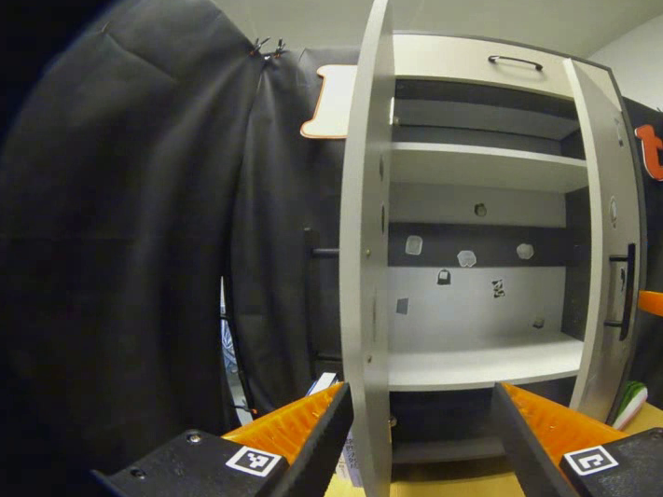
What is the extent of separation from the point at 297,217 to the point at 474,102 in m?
0.544

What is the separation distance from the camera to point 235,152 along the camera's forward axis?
77.4 centimetres

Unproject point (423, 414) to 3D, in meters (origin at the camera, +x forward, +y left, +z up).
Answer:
(0.590, -0.191, -0.455)

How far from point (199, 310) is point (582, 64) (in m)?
1.046

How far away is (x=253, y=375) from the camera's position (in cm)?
83.7

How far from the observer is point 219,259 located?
0.762 meters

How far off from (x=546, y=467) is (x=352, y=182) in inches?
8.10

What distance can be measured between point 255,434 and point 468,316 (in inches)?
26.49

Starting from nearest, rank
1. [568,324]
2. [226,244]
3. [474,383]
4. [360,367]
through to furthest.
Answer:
[360,367] → [474,383] → [568,324] → [226,244]

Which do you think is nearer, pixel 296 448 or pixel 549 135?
pixel 296 448

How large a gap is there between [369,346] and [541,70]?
0.606 meters

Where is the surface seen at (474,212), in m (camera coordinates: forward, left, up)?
(0.660, -0.342, 0.105)

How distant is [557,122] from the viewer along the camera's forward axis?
0.491m

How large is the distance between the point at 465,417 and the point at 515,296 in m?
0.365

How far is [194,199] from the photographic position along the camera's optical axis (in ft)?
2.112

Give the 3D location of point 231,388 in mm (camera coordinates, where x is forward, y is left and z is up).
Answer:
(851, 364, -499)

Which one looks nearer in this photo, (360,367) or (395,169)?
(360,367)

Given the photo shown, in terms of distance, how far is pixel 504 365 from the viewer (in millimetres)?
453

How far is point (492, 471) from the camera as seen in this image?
0.417 metres

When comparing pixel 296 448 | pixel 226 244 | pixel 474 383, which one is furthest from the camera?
pixel 226 244

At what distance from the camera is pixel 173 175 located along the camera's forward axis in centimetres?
56.6

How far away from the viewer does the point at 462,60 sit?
41.2cm

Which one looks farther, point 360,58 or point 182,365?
point 182,365
